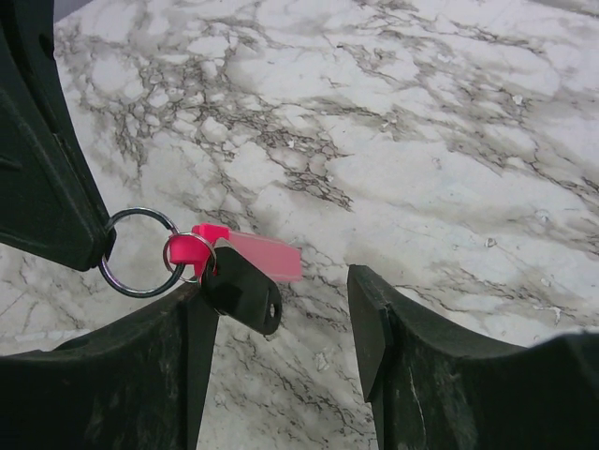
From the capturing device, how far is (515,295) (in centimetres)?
23.8

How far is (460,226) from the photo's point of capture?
26.9cm

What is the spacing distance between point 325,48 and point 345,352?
0.323 meters

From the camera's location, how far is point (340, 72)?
1.239 feet

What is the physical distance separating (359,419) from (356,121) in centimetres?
24.4

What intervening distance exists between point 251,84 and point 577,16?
33.8 centimetres

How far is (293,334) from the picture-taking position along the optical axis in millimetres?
248

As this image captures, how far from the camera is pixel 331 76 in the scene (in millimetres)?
377

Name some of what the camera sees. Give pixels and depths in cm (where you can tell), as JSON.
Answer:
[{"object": "large ring", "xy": [138, 251]}, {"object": "pink strip", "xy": [267, 255], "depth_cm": 16.4}]

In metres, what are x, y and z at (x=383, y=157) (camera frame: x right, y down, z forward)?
(0.070, -0.059, 0.313)

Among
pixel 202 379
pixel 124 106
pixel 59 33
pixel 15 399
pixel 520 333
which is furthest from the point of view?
pixel 59 33

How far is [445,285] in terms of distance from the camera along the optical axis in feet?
0.815

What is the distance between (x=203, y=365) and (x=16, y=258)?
29.5 cm

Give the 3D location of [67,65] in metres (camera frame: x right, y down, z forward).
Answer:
(-0.301, -0.208, 0.469)

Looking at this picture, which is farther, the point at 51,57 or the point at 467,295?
the point at 467,295

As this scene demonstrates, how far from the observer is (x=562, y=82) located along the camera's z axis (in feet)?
1.068

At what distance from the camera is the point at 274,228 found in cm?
29.3

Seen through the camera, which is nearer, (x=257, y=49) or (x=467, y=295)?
(x=467, y=295)
